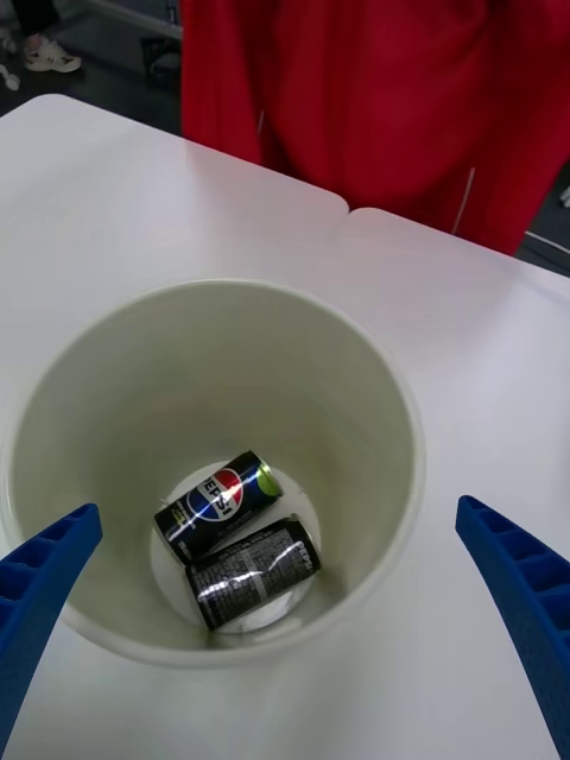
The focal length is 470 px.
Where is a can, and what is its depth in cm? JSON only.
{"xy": [202, 518], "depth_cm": 38.4}
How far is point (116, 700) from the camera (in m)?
0.357
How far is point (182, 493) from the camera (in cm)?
43.1
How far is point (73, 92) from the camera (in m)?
2.242
